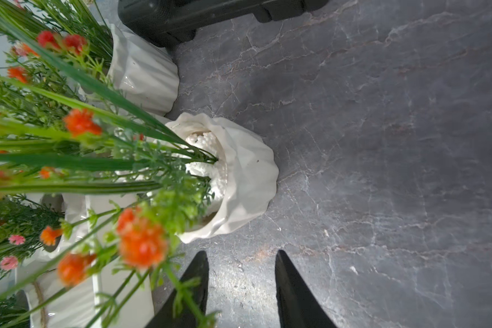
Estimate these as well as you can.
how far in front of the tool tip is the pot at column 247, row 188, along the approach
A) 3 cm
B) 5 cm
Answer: B
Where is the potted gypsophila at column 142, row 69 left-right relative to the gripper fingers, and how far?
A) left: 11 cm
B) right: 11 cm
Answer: A
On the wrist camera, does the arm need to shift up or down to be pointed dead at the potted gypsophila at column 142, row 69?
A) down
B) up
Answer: B
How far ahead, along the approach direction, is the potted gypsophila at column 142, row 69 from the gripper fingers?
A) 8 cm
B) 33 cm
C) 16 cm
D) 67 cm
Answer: C
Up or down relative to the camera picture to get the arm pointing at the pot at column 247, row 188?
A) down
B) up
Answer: B
